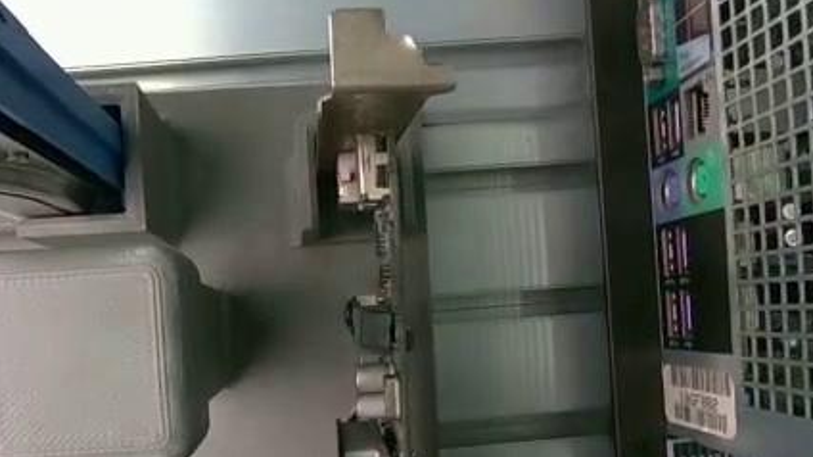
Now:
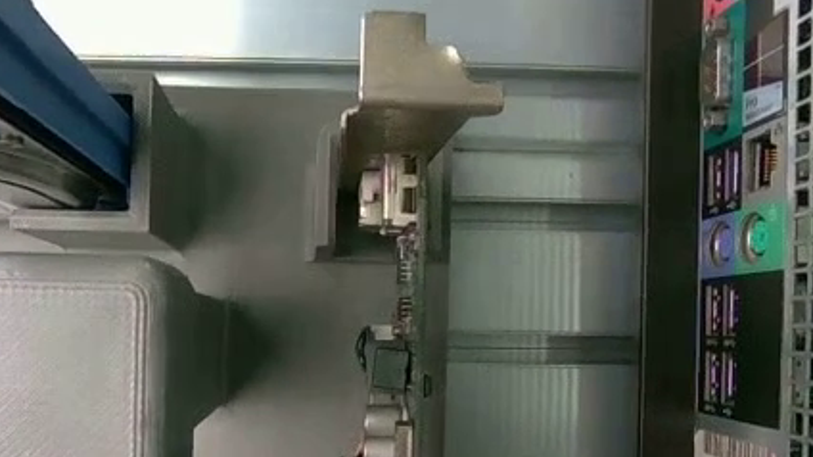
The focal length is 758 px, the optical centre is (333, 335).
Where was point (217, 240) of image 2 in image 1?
[209, 235]
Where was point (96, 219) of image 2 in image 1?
[97, 222]
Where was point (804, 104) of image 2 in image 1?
[728, 53]
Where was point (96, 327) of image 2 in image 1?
[120, 303]
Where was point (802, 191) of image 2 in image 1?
[733, 133]
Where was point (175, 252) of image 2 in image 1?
[172, 246]
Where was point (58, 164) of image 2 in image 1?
[59, 174]
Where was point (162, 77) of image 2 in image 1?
[143, 84]
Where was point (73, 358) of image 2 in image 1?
[104, 330]
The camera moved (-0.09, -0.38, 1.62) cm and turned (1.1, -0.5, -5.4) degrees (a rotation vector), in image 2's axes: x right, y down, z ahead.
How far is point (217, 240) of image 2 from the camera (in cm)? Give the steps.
In image 1: (209, 235)
Lens distortion: small
Corrected for the turn = (209, 235) rotated by (-1.1, 0.5, 5.4) degrees = (225, 239)
Parallax in x = 225 - 217 = 8 px, too small to triangulate
Estimated depth ≈ 21.7 cm
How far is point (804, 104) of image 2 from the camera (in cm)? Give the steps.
In image 1: (728, 53)
Lens distortion: small
Corrected for the turn = (728, 53) rotated by (-1.1, 0.5, 5.4) degrees = (758, 107)
Parallax in x = 758 - 804 = -46 px
Pixels from centre = 758 - 333 = 425 px
Depth = (focal length × move right - pixels from centre × move ahead) / parallax = (758 × (-0.09) - 425 × 1.62) / (-46) = (-68.22 - 688.5) / (-46) = -756.72 / (-46) = 16.5 cm
